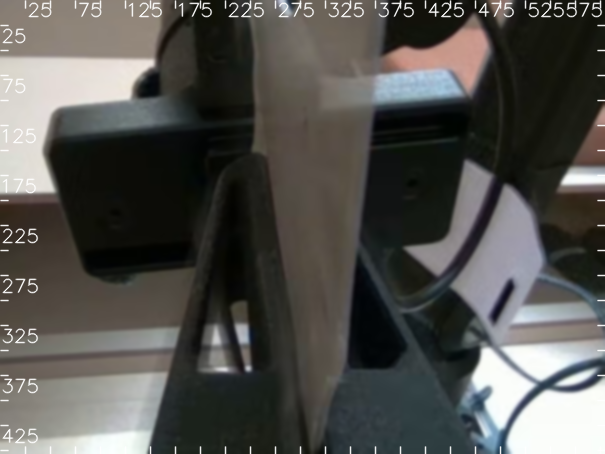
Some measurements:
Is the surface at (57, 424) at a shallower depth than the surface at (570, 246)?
yes
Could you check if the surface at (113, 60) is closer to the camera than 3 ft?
no
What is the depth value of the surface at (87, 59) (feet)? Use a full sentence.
In camera coordinates, the surface at (87, 59) has a depth of 4.0 ft.
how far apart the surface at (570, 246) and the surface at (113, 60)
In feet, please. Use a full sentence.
The real-world distance between the surface at (570, 246) and the surface at (113, 60) is approximately 3.4 ft.
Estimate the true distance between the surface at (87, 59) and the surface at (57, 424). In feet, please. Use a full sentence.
A straight line from the surface at (87, 59) to the surface at (57, 424) would be 2.2 ft long.
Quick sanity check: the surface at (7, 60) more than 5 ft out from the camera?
no
